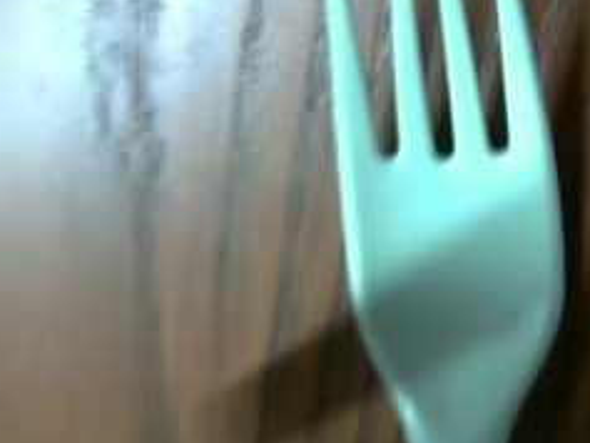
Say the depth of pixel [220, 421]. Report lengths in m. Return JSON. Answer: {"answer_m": 0.119}
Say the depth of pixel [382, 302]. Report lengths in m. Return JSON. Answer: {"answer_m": 0.101}
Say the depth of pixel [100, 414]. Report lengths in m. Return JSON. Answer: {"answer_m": 0.126}
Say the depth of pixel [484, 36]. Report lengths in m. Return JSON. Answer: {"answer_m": 0.089}
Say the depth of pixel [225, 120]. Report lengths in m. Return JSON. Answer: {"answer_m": 0.102}
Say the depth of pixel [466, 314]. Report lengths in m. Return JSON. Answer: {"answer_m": 0.098}
